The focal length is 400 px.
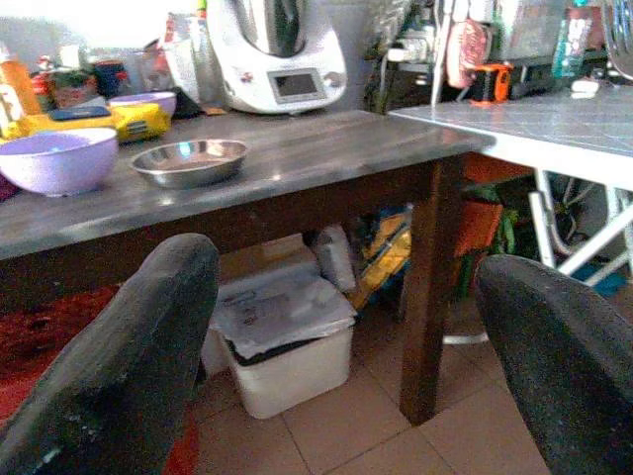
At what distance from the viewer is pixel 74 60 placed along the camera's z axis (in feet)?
2.890

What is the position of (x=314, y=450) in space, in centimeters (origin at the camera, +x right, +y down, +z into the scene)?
(-1.6, 50.8, 93.9)

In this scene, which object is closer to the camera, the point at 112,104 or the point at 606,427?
the point at 606,427

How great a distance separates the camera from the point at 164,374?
0.069 metres

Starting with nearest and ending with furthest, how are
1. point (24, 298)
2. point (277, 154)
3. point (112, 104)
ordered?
point (24, 298), point (277, 154), point (112, 104)

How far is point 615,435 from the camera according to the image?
0.062 meters

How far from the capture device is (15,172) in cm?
45.7

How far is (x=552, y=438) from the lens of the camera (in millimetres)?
74

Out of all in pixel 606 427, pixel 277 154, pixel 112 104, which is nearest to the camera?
pixel 606 427

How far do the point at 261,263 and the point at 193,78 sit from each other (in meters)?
0.508

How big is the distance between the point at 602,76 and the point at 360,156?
956mm

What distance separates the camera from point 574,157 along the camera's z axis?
0.575 metres

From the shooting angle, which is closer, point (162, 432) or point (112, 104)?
point (162, 432)

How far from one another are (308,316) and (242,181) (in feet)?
1.777

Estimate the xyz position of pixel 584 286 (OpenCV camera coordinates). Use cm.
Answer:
(5.1, 1.0, 7.7)

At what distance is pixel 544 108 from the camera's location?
33.93 inches

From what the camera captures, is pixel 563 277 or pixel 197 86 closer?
pixel 563 277

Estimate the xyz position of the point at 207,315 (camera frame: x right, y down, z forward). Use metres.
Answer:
(-0.027, 0.019, 0.094)

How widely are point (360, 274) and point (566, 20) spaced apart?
34.59 inches

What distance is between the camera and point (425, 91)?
1.033 metres

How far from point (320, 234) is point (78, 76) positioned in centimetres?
68.8

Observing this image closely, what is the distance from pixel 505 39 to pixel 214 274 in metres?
1.179

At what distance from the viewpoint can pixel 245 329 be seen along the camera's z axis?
944mm
